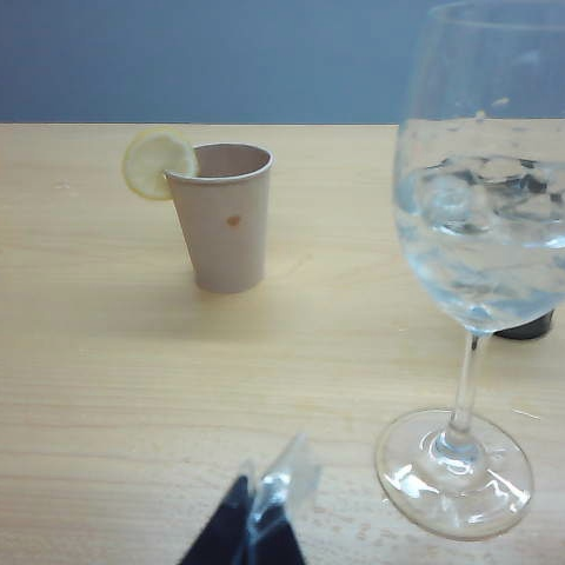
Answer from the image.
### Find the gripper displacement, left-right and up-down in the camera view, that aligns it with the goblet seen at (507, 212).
Right by 70 mm / up by 20 mm

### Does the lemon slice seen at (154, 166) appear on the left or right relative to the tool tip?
Left

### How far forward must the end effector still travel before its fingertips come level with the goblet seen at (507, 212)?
Around 88 mm

